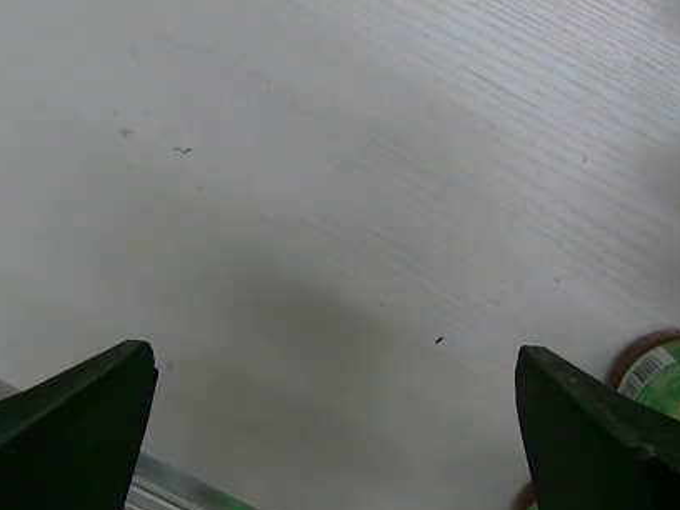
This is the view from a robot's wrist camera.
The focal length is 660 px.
Input: Figure out whether the spot at pixel (x=117, y=409) or the spot at pixel (x=667, y=350) is nearer the camera.
Output: the spot at pixel (x=117, y=409)
Input: Estimate the camera's range to the spot at pixel (x=529, y=502).
Output: about 29.4 centimetres
Input: In this picture, how far from the camera is the spot at pixel (x=159, y=449)?
Output: about 30.8 centimetres
Input: How far back from the lens is the spot at pixel (x=247, y=435)?
Output: about 30.2 centimetres
Input: Camera distance of the spot at pixel (x=617, y=370)?
Output: about 27.4 centimetres
Input: How far away from the viewer does the spot at pixel (x=172, y=279) sit?
Output: about 29.0 centimetres
